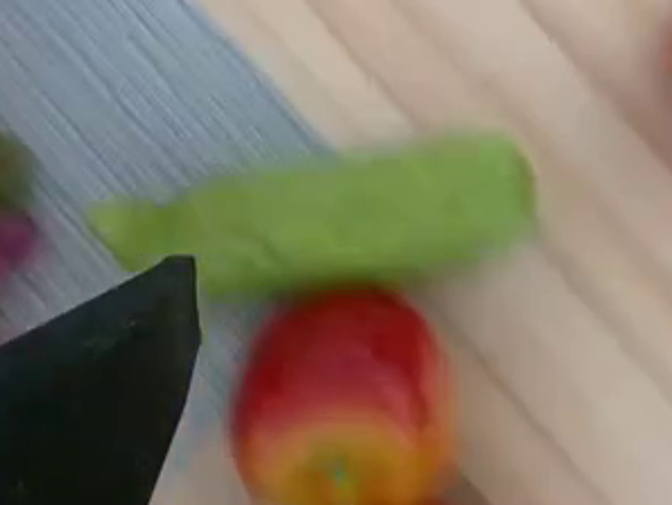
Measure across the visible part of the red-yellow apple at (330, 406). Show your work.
Real size ~ 5.6 cm
Edges: (233, 410), (450, 402)
Apparent size = sqrt((450 - 233)**2 + (410 - 402)**2) = 217 px
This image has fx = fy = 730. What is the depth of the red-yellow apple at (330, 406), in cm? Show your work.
Distance = focal length * real size / apparent size = 730 * 5.6 / 217 = 18.8 cm
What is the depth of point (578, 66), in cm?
24.4
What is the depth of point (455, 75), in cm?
24.4
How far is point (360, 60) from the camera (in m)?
0.244
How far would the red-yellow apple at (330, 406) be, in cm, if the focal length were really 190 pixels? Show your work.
Distance = focal length * real size / apparent size = 190 * 5.6 / 217 = 4.9 cm
